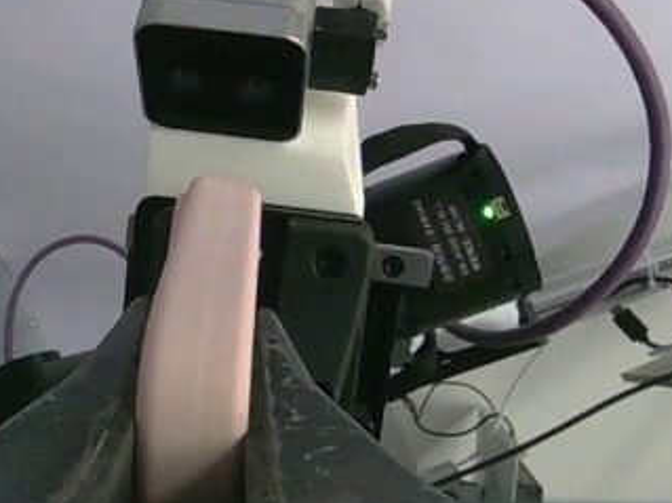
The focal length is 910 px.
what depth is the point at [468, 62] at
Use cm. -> 79.4 cm
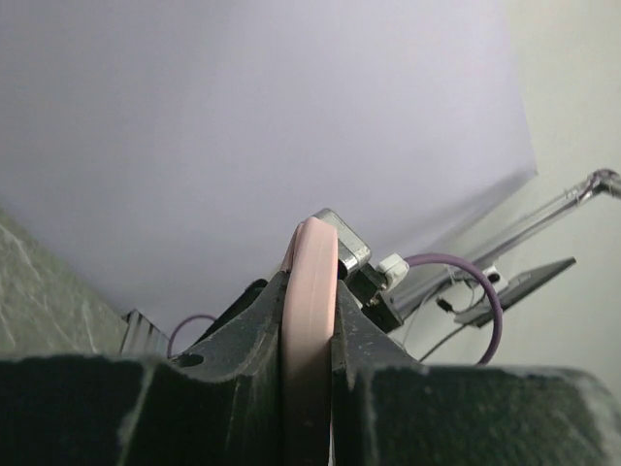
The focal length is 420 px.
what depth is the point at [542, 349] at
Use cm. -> 129.9 cm
